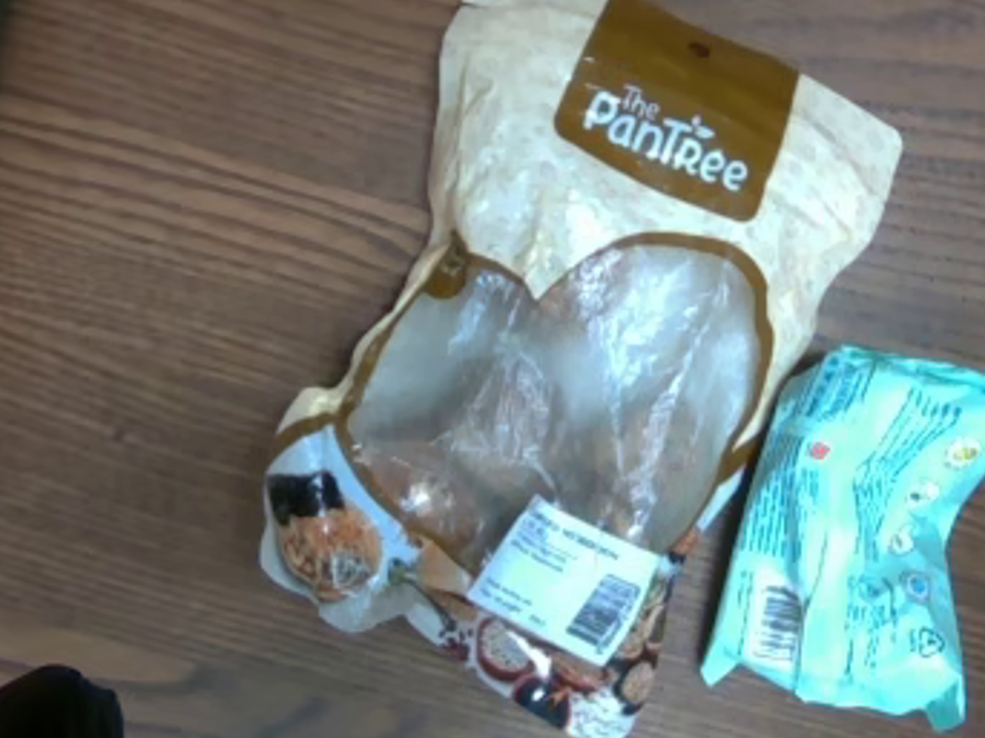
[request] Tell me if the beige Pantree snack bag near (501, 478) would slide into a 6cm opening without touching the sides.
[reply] no
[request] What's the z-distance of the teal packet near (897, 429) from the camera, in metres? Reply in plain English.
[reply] The range from the camera to the teal packet near (897, 429) is 0.285m.
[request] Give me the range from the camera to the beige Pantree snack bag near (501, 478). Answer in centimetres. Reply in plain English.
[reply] From the lens, the beige Pantree snack bag near (501, 478) is about 27.6cm away.
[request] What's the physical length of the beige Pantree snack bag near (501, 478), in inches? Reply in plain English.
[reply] At full length, the beige Pantree snack bag near (501, 478) measures close to 8.3in.
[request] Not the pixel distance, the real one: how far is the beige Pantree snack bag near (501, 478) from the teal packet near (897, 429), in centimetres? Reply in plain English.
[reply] The beige Pantree snack bag near (501, 478) and the teal packet near (897, 429) sit about 12.2cm from each other.
